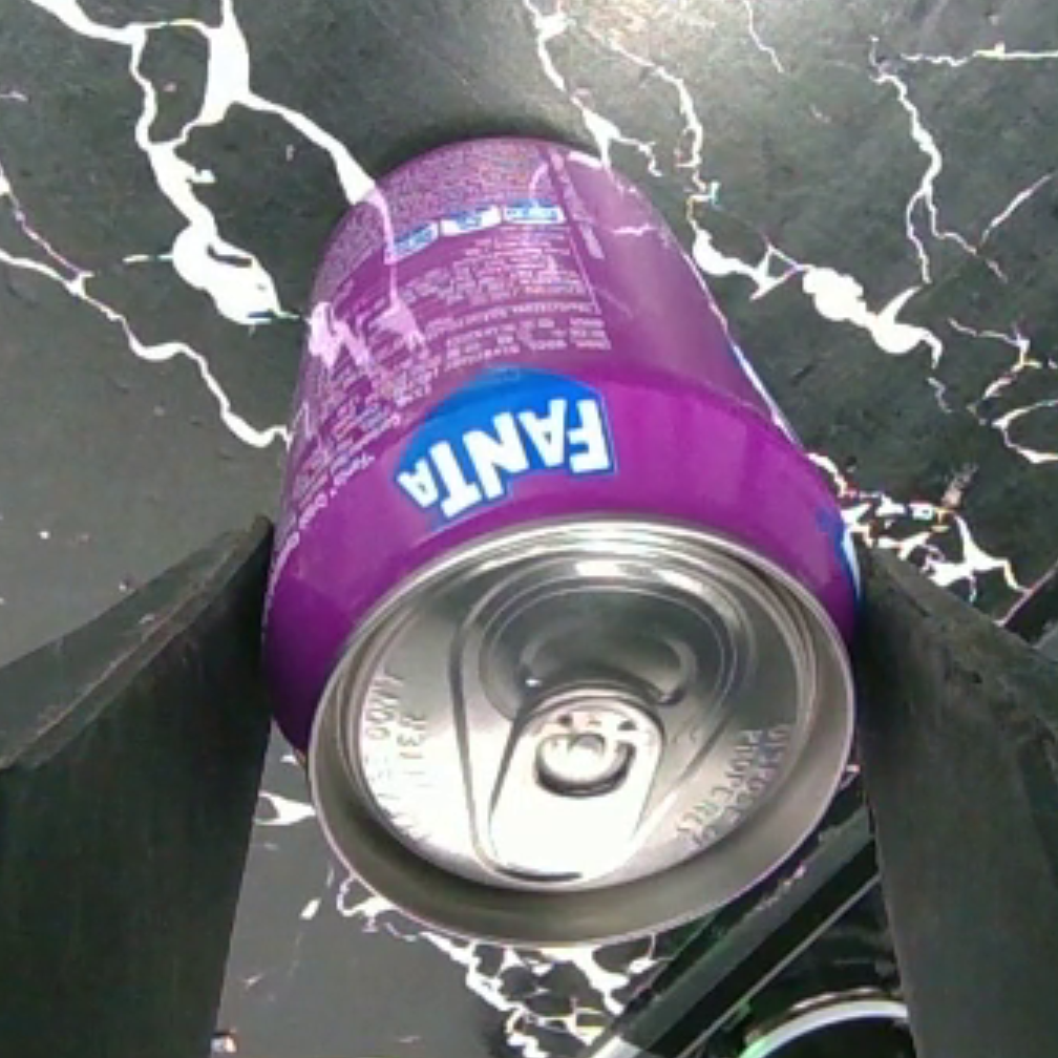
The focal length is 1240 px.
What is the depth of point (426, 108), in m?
0.20
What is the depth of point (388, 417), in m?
0.12
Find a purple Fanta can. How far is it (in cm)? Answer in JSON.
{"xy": [562, 602], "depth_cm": 11.5}
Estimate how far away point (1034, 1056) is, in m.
0.08
